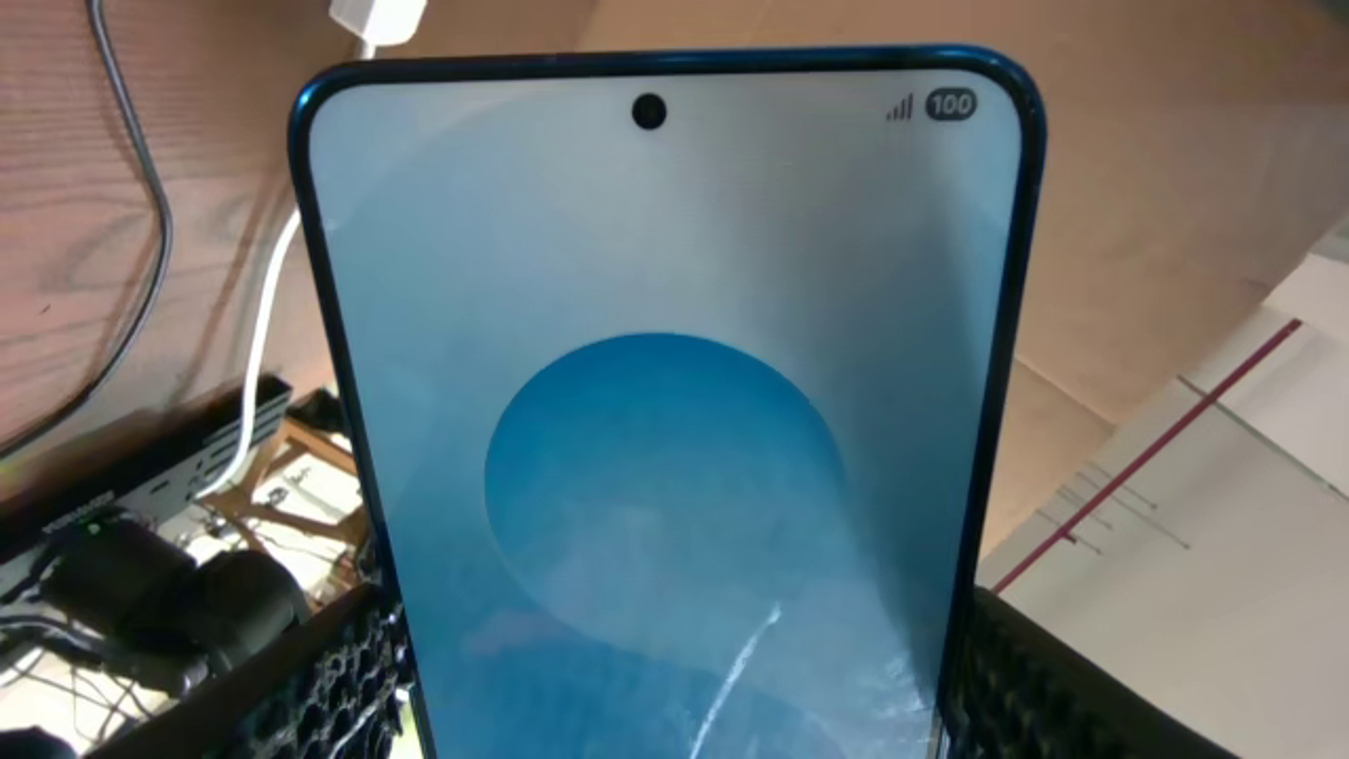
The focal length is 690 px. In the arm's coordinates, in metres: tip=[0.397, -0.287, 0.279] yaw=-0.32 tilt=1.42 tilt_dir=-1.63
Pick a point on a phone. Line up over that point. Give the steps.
Phone: pixel (665, 424)
Spot straight below the gripper: (672, 622)
Gap right in the image ~ 0.025 m
Gap up in the image ~ 0.007 m
Image right, in the arm's axes = (cos(yaw), sin(yaw)) = (cos(-0.32), sin(-0.32)) = (0.949, -0.315)
Image up, in the arm's axes = (-sin(yaw), cos(yaw)) = (0.315, 0.949)
Move = gap right * image right + gap up * image up = 0.025 * (0.949, -0.315) + 0.007 * (0.315, 0.949) = (0.026, -0.001) m
Goal = tip + move = (0.397, -0.287) + (0.026, -0.001) = (0.423, -0.288) m
Distance to move = sqrt(0.026**2 + (-0.001)**2) = 0.026 m
Lined up before moving (within 0.02 m)? 0.026 >= 0.02, so no
